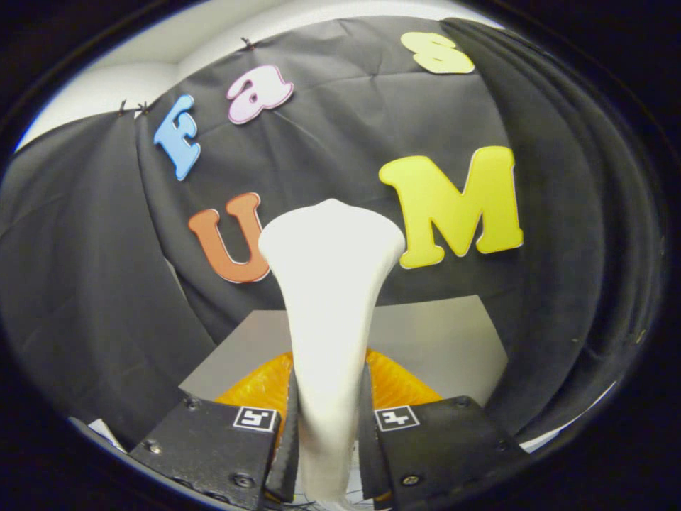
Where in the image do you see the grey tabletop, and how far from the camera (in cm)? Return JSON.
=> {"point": [439, 341], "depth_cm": 30.4}
